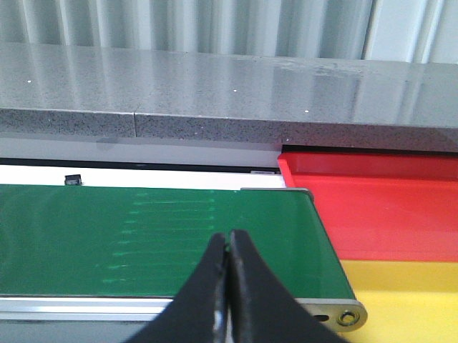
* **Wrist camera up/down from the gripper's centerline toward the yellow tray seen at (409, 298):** down
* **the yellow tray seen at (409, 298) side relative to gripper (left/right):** right
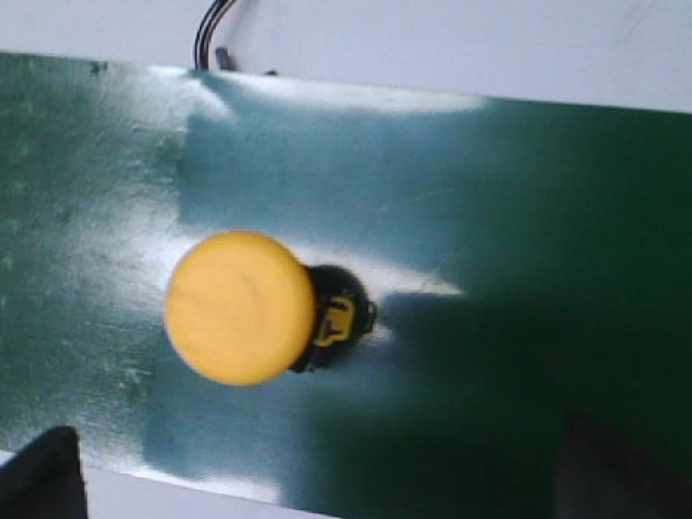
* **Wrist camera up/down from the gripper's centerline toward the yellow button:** up
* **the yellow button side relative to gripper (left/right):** left
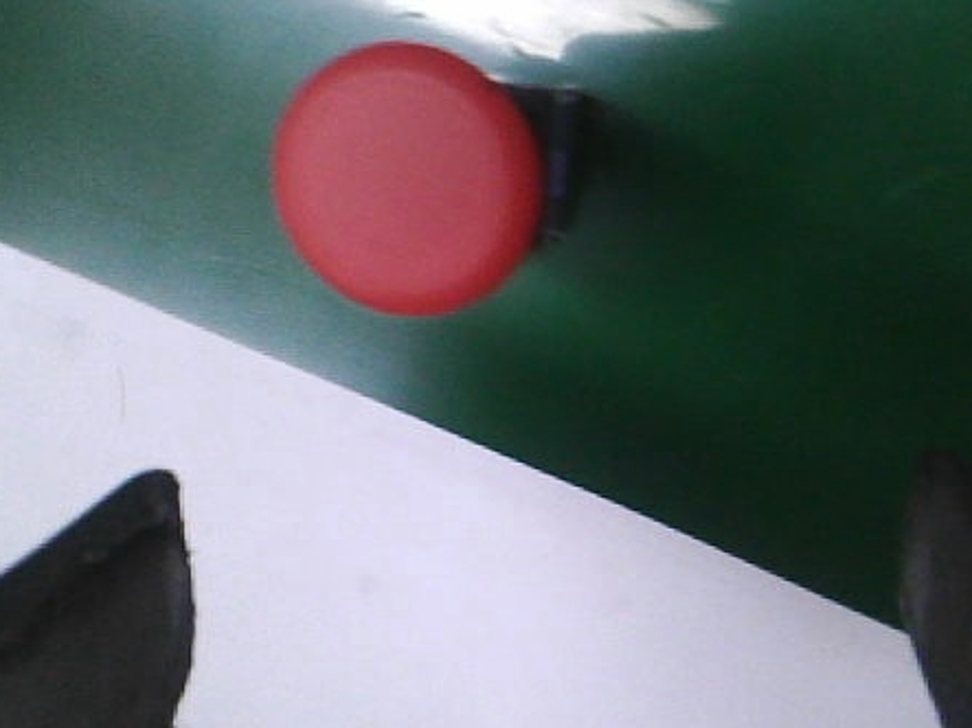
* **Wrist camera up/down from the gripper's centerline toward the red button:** up
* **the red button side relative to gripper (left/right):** left
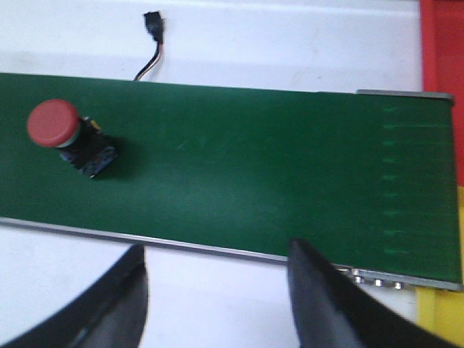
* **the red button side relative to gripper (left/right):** left
